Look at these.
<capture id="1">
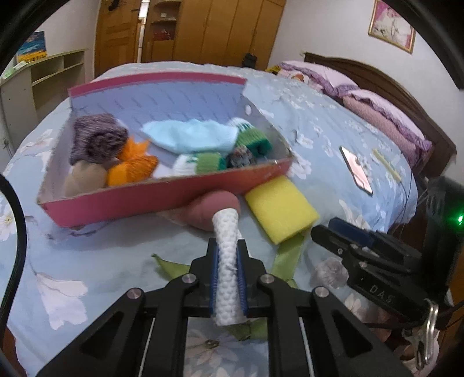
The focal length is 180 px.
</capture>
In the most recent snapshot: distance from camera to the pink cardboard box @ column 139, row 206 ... 15.1 centimetres
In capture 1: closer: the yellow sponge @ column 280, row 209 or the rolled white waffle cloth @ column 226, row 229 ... The rolled white waffle cloth
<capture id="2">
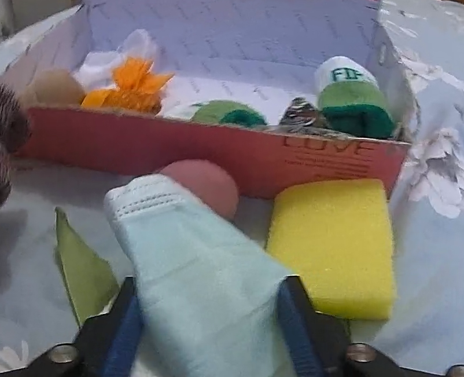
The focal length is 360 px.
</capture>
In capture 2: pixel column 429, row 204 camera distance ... 17.5 centimetres
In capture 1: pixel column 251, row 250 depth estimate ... 16.6 centimetres
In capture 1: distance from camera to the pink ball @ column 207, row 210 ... 15.1 centimetres
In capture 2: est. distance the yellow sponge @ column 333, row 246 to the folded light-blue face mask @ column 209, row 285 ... 6.4 centimetres
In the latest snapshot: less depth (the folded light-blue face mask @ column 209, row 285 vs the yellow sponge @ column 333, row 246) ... The folded light-blue face mask
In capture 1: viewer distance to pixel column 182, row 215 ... 16.8 centimetres
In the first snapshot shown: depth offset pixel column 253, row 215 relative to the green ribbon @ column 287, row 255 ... 2.6 centimetres
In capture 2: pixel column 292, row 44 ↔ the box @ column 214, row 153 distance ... 17.2 centimetres
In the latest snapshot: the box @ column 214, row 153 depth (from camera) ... 17.8 centimetres
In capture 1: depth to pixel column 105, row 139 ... 14.0 centimetres
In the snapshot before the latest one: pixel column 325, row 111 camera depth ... 70.0 centimetres
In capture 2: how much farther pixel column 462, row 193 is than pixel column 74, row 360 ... 11.4 centimetres
